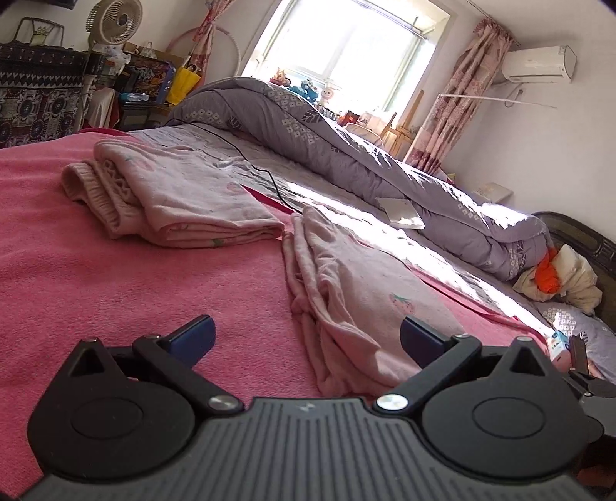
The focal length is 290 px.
[request] Compared with the spot at pixel (195, 76), is the spot at pixel (355, 182) closer to the camera?
(A) Yes
(B) No
[reply] (A) Yes
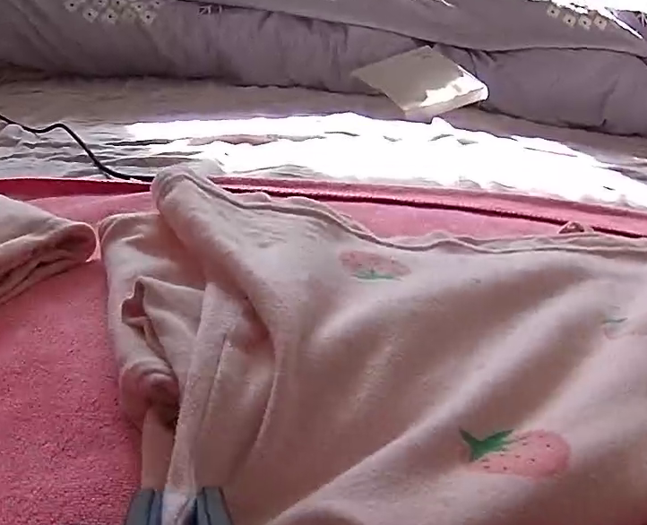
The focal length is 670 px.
[request] Compared with the spot at pixel (419, 482), is the spot at pixel (306, 106) closer to the camera?
(A) No
(B) Yes
[reply] (A) No
